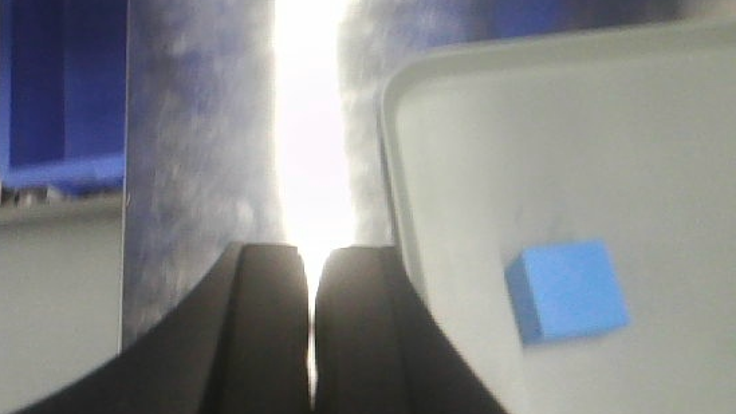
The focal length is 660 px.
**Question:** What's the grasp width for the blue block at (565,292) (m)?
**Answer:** Roughly 0.044 m.

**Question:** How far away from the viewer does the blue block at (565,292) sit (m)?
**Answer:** Roughly 0.270 m.

